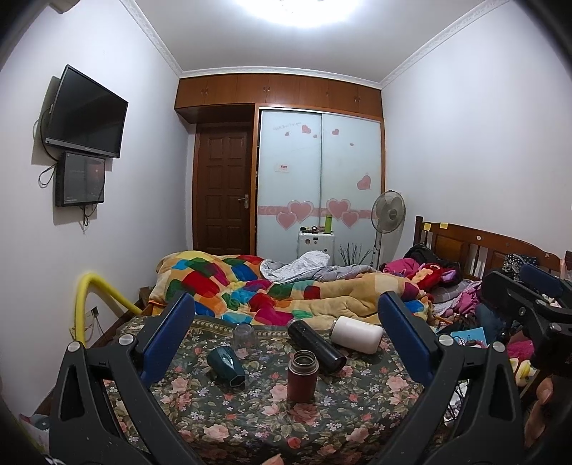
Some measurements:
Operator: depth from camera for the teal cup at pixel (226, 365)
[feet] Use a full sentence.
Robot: The depth of the teal cup at pixel (226, 365) is 1.3 feet.
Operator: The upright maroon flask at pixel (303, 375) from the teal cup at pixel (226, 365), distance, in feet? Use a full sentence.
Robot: The segment joining the upright maroon flask at pixel (303, 375) and the teal cup at pixel (226, 365) has a length of 0.6 feet.
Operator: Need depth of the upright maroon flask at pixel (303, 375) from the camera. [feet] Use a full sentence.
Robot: The distance between the lens and the upright maroon flask at pixel (303, 375) is 1.1 feet.
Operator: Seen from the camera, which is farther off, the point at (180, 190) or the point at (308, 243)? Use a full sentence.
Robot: Comparing the point at (180, 190) with the point at (308, 243), the object at greater depth is the point at (180, 190).
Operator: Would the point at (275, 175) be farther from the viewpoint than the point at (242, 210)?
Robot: No
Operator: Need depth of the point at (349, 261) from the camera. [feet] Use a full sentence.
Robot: The point at (349, 261) is at a depth of 7.9 feet.
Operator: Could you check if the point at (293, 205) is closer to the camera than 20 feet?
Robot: Yes
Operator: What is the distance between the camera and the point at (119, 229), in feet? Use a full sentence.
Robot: The point at (119, 229) lies at roughly 4.3 feet from the camera.
